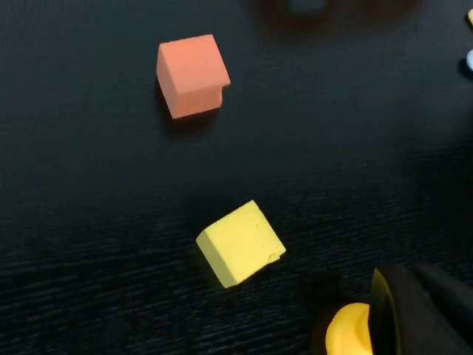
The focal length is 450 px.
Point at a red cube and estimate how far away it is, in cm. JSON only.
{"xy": [193, 75], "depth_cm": 28.7}
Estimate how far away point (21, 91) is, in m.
0.298
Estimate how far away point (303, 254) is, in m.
0.304
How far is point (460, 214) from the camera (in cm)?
34.1
